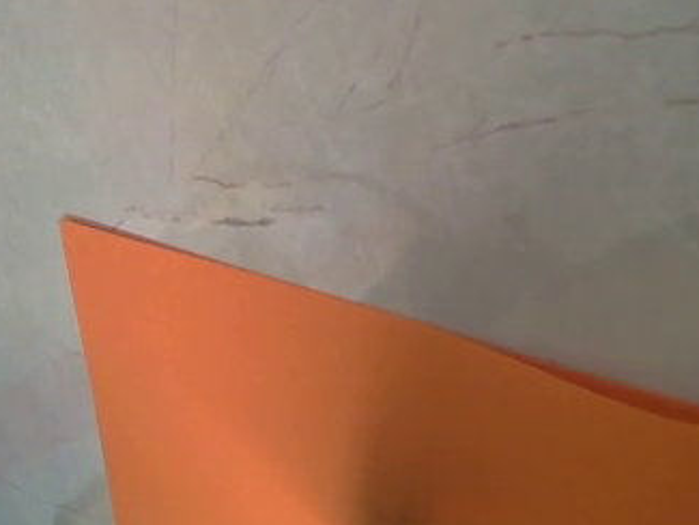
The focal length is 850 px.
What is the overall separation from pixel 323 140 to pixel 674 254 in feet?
0.116

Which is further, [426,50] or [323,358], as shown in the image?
[323,358]

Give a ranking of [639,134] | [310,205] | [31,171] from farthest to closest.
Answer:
[31,171] → [310,205] → [639,134]

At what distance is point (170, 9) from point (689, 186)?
2.31 inches

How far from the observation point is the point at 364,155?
0.081 metres

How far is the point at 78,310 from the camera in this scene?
12.7cm

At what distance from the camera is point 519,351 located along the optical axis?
0.076 metres

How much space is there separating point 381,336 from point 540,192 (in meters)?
0.024

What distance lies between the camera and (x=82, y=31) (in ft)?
0.343

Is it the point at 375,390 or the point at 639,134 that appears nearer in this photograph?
the point at 639,134

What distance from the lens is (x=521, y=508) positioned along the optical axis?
8.0 centimetres

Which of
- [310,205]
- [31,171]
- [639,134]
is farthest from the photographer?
[31,171]

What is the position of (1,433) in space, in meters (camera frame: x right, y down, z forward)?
(-0.068, 0.033, 0.164)

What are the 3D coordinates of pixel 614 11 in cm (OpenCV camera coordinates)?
(1.9, -1.8, 6.1)

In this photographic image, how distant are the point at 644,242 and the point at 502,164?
0.044ft

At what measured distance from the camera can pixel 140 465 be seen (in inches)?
5.06

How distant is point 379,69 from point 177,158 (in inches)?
1.31

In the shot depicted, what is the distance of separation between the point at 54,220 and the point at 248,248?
0.139ft

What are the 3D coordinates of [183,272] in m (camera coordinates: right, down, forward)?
(-0.021, 0.001, 0.105)

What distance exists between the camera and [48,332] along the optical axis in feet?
0.448

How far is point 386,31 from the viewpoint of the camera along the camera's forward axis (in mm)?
74

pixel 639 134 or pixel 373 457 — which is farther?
pixel 373 457

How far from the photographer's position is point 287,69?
0.084 meters
